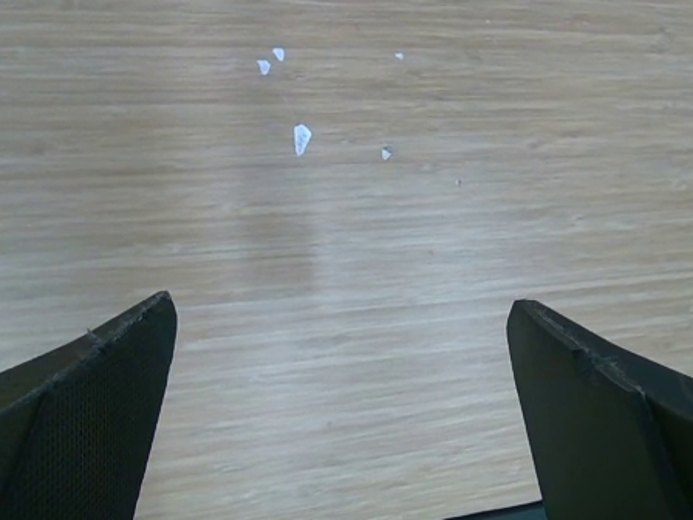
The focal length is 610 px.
The spot at pixel <492, 373> — depth, in mm? A rough figure will do. -> 357 mm.
the spot at pixel <587, 242> vs the spot at pixel <610, 353>, which is further away -> The spot at pixel <587, 242>.
For this image, determine the depth of the spot at pixel <669, 413>. Report lengths in mm. A rough figure will do. -> 78 mm.
